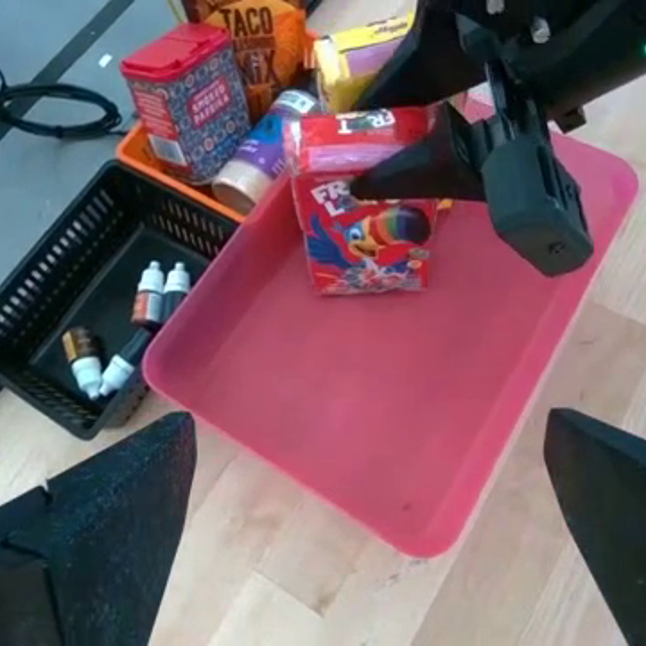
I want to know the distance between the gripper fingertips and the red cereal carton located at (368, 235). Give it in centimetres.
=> 21.9
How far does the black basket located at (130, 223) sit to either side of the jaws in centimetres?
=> 14.0 left
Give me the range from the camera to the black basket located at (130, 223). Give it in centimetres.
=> 41.2
